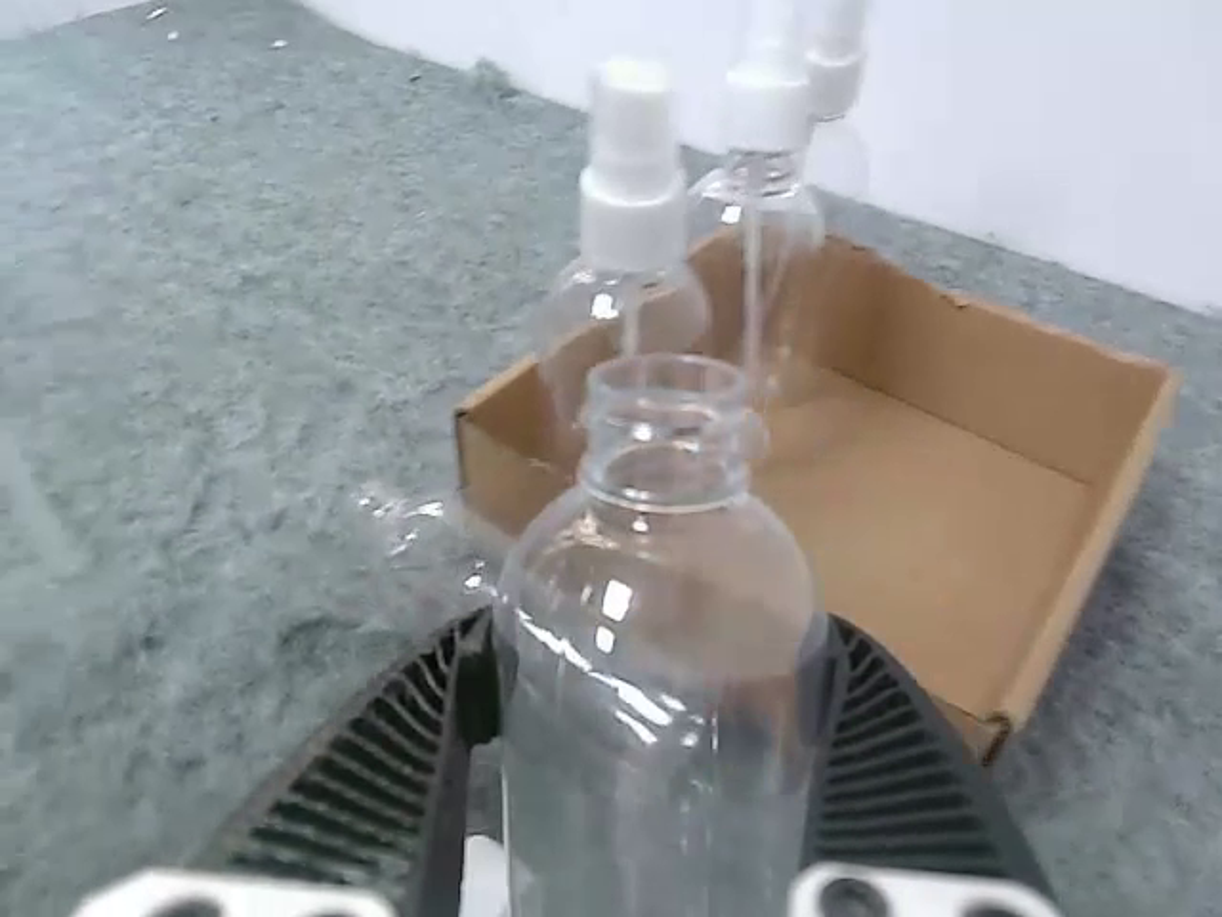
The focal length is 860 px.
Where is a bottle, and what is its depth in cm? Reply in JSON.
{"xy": [659, 629], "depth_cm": 11.2}
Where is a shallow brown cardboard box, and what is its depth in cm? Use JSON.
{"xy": [957, 467], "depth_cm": 30.0}
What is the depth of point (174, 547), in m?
0.258
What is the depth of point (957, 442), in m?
0.309
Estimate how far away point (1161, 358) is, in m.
0.349
